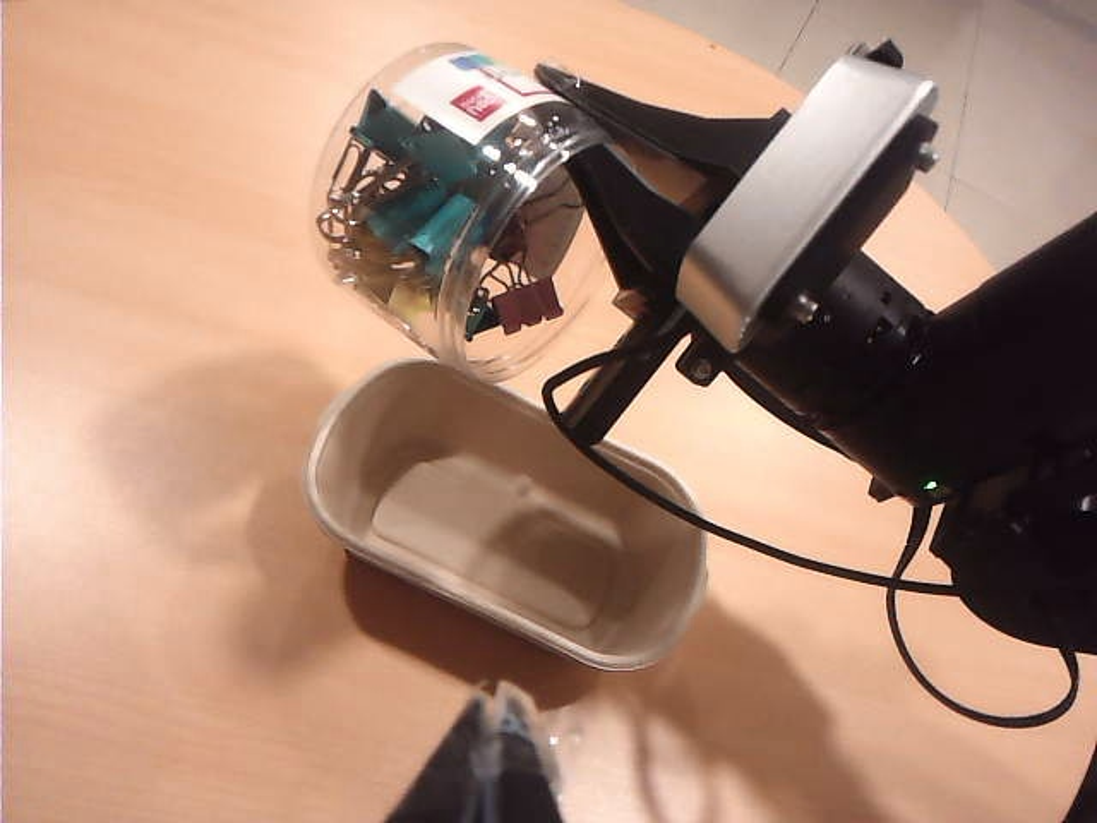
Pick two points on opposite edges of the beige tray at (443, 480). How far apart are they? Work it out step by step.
Actual span ≈ 18.8 cm
Edge pixels: (322, 420), (699, 602)
Apparent span = √((699 - 322)² + (602 - 420)²) = 419 px
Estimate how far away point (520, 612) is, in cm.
37.7
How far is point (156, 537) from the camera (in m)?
0.355
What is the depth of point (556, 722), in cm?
35.7
